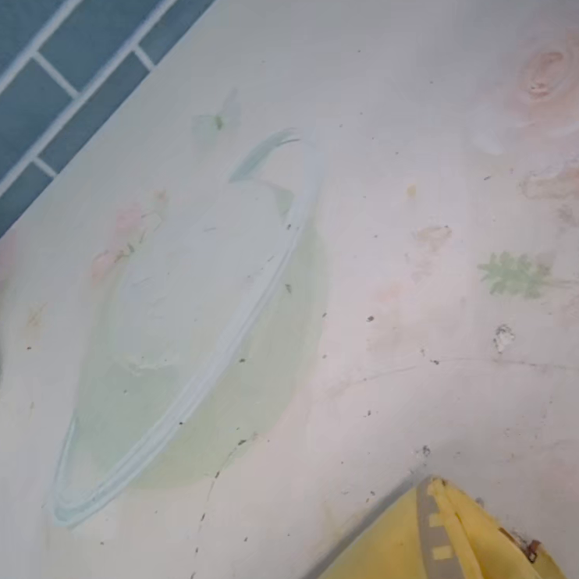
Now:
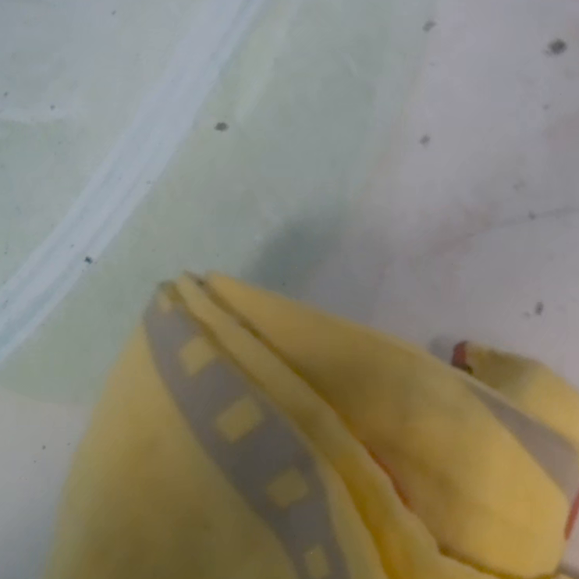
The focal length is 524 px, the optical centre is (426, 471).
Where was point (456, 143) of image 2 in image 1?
[336, 356]
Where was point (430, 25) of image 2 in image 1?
[325, 314]
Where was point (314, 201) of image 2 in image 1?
[281, 385]
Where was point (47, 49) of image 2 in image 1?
[165, 336]
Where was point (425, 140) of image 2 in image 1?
[325, 356]
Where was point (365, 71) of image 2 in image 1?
[301, 333]
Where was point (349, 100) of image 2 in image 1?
[295, 344]
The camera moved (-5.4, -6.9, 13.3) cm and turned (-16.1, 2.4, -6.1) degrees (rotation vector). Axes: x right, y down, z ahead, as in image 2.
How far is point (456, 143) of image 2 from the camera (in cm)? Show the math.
In image 1: (336, 356)
Lens distortion: small, but non-square pixels can throw off triangulation
Estimated depth ≈ 11.0 cm
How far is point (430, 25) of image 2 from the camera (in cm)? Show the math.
In image 1: (325, 314)
Lens distortion: small, but non-square pixels can throw off triangulation
Estimated depth ≈ 11.3 cm
